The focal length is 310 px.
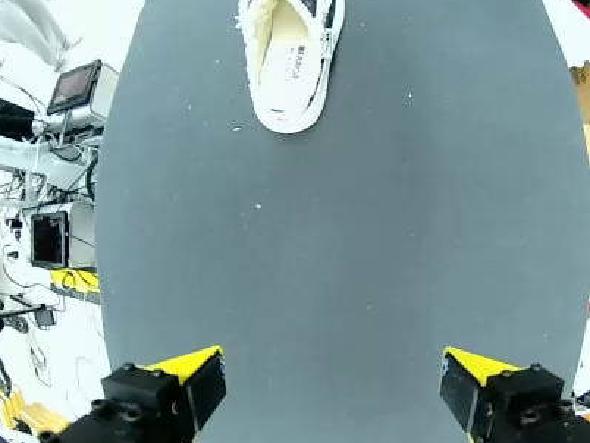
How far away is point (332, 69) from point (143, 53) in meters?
0.290

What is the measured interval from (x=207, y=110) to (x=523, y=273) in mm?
432

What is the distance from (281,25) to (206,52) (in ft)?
0.382

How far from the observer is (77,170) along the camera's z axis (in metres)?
1.023

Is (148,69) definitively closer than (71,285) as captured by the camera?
Yes

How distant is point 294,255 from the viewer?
0.328 meters

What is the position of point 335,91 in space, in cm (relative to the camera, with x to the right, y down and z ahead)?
(4.4, -15.1, 33.3)

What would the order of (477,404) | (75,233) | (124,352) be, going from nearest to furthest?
(477,404)
(124,352)
(75,233)

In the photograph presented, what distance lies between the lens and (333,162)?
328mm

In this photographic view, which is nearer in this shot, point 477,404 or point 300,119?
point 477,404

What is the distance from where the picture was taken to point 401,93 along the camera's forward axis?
32.2 cm

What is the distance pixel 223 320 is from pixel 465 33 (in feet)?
1.593

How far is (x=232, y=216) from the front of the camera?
0.339 meters

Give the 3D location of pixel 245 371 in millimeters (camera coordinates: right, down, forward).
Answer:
(-61, 174, 328)

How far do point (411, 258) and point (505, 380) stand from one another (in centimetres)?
26.6

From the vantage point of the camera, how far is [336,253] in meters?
0.322

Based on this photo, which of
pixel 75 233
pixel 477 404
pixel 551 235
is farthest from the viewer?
pixel 75 233

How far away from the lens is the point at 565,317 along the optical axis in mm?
277

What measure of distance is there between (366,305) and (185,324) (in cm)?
21.3

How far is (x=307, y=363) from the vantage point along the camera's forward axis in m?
0.319

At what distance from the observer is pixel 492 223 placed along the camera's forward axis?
300 millimetres

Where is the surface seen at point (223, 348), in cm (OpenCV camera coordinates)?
(-8.6, 14.6, 33.3)

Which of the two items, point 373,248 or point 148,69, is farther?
point 148,69
